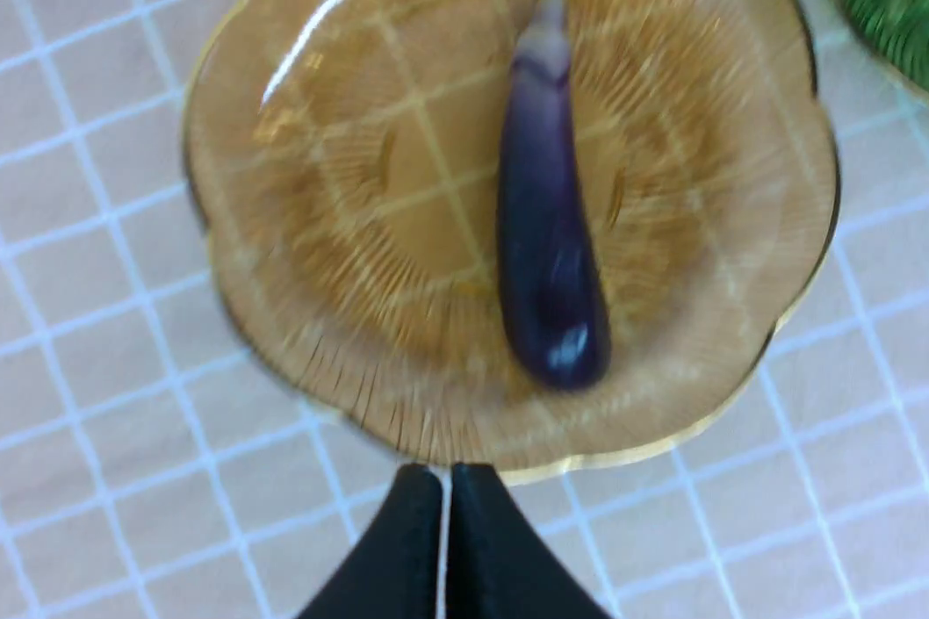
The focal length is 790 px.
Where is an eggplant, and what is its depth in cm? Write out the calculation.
Pixel: (547, 255)
Opposite edges: (517, 45), (565, 391)
Size in pixels = sqrt((565 - 517)^2 + (391 - 45)^2) = 349 px
Physical size ≈ 14.2 cm
Distance = focal length * physical size / size in pixels = 790 * 14.2 / 349 = 32.1 cm
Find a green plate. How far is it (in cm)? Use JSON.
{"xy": [925, 44], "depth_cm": 33.1}
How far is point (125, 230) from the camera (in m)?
0.345
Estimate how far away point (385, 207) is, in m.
0.341
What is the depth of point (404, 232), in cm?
34.1
